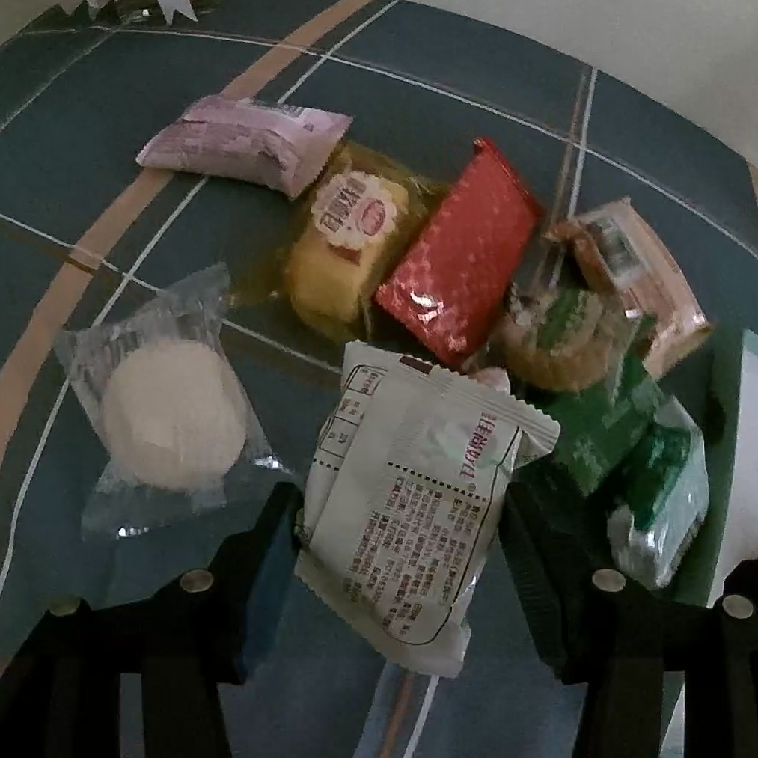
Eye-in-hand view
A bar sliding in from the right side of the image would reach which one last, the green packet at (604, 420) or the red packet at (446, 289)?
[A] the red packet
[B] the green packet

A

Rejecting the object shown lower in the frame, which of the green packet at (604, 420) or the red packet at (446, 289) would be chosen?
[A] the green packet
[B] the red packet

B

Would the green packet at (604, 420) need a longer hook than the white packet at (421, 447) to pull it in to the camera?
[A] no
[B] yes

B

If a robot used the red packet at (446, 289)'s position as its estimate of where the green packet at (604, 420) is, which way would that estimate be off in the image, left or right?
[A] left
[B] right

A

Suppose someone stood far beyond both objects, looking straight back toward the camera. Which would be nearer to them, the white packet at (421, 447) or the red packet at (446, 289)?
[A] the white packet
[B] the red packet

B

